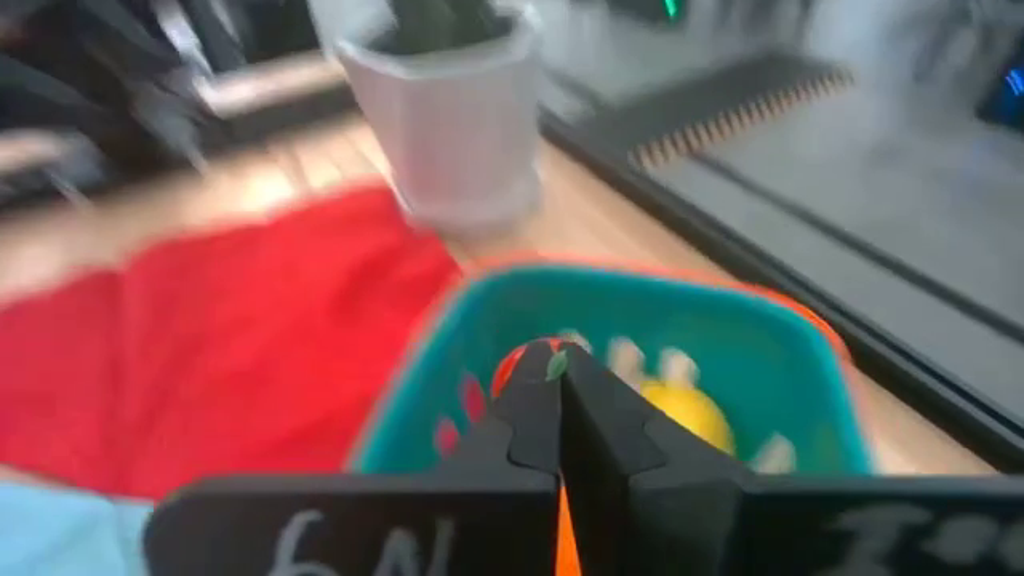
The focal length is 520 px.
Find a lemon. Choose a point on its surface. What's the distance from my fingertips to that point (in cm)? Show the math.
Where the fingertips would meet: at (560, 372), depth ≈ 10.9 cm
Lemon: at (688, 407), depth ≈ 25.1 cm
Ahead = object depth - fingertip depth = 25.1 - 10.9 = 14.2 cm
Right of the fingertips ≈ 7.6 cm
Down from the fingertips ≈ 4.1 cm
Total distance = sqrt(ahead^2 + right^2 + down^2) = sqrt(14.2^2 + 7.6^2 + 4.1^2) = 16.6 cm
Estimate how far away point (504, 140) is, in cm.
36.8
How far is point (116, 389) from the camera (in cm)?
32.0
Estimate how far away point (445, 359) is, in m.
0.22
